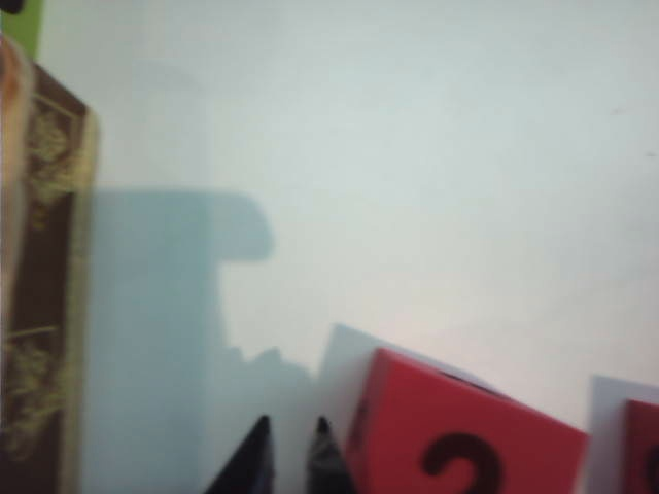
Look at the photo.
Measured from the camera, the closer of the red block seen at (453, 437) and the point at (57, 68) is the red block seen at (453, 437).
